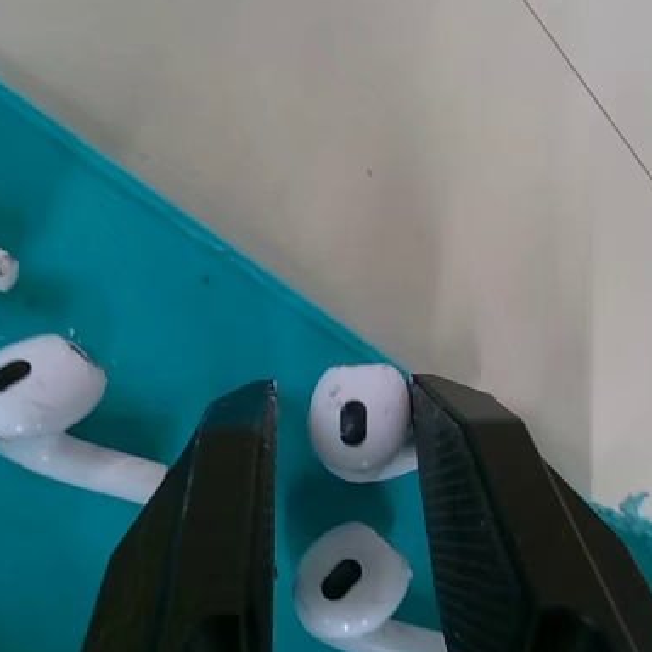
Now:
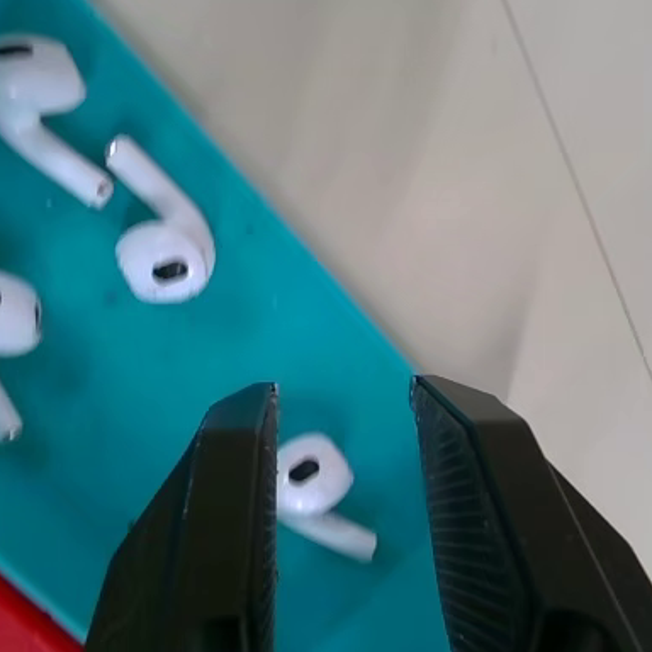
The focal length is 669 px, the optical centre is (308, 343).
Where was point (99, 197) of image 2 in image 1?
[0, 276]
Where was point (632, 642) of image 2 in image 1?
on the gripper
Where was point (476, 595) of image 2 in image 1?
on the gripper
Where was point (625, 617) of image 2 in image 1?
on the gripper
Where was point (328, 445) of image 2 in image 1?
[368, 535]
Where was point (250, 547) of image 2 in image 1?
on the gripper
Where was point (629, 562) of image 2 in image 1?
on the gripper
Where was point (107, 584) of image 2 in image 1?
on the gripper
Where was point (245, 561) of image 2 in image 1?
on the gripper
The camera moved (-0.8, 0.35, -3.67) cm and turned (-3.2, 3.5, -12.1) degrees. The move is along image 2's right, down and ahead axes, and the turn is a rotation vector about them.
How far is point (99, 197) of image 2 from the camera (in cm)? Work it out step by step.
Same point in image 1: (0, 276)
Lens distortion: small
With the camera's turn undone = (0, 276) rotated by (3.2, -3.5, 12.1) degrees = (-28, 165)
Parallax in x = -28 - 99 = -127 px
Pixels from centre = -28 - 308 = -336 px
Depth = (focal length * move right - pixels from centre * move ahead) / parallax = (669 * (-0.8) - (-336) * (-3.67)) / (-127) = (-535.2 - 1233.12) / (-127) = -1768.32 / (-127) = 13.9 cm
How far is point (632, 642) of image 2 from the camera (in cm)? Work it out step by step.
Same point in image 1: it moves with the camera, so can't triangulate
Depth: about 5.7 cm
